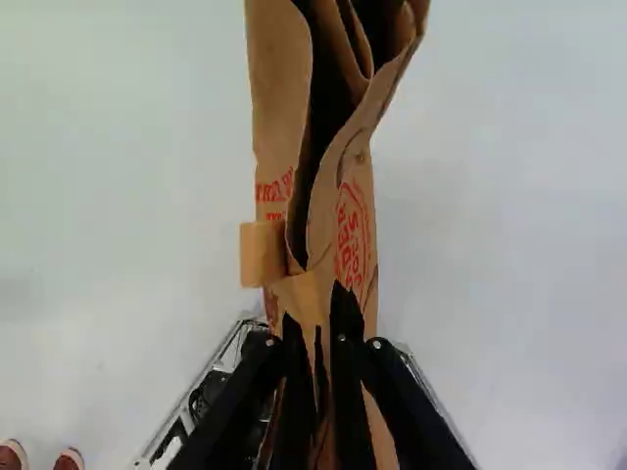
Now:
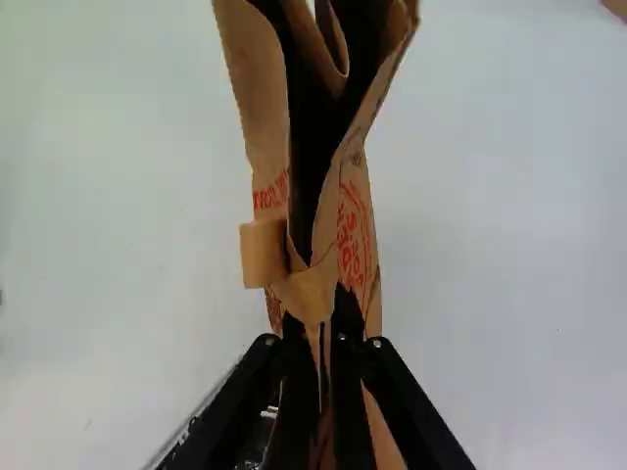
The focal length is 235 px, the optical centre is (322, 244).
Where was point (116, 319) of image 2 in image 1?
[109, 268]
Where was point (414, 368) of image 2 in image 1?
[416, 323]
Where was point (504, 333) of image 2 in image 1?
[513, 294]
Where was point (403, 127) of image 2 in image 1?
[442, 37]
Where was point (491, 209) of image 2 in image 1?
[531, 156]
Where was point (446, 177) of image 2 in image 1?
[486, 112]
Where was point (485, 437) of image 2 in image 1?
[474, 384]
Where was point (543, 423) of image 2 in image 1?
[531, 376]
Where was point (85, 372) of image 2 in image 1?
[88, 318]
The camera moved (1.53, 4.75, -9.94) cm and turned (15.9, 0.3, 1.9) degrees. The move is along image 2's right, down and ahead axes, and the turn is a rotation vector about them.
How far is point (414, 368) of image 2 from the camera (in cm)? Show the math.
Match in image 1: (416, 323)
Lens distortion: small
Corrected for the turn = (416, 323) rotated by (-15.9, -0.3, -1.9) degrees = (432, 401)
Disparity in y = 401 - 368 = 33 px
Pixels from centre = 401 - 244 = 157 px
Depth = (focal length * move down - pixels from centre * move ahead) / disparity = (235 * 4.75 - 157 * (-9.94)) / 33 = (1116.25 - (-1560.58)) / 33 = 2676.83 / 33 = 81.1 cm
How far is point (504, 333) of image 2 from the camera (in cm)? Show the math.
Match in image 1: (513, 294)
Lens distortion: small
Corrected for the turn = (513, 294) rotated by (-15.9, -0.3, -1.9) degrees = (533, 361)
Disparity in x = 533 - 504 = 29 px
Pixels from centre = 533 - 322 = 211 px
Depth = (focal length * move right - pixels from centre * move ahead) / disparity = (235 * 1.53 - 211 * (-9.94)) / 29 = (359.55 - (-2097.34)) / 29 = 2456.89 / 29 = 84.7 cm
